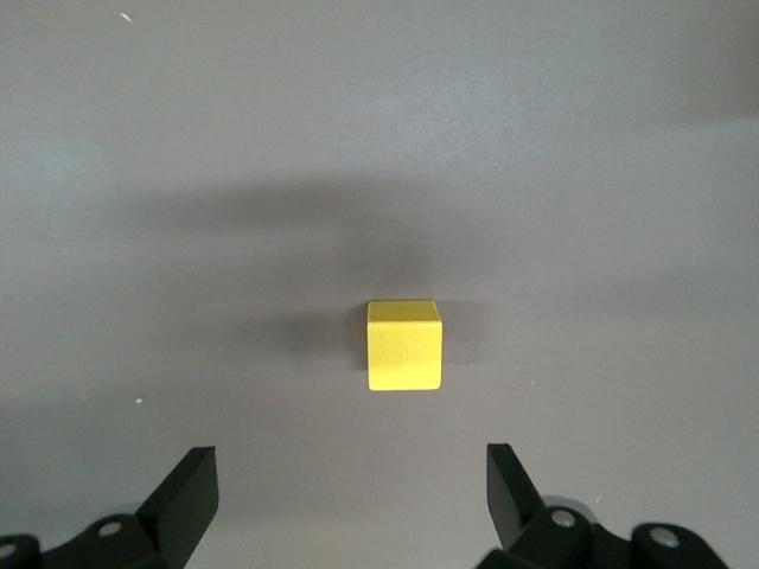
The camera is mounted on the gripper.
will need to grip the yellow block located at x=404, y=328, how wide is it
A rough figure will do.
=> ~5 cm
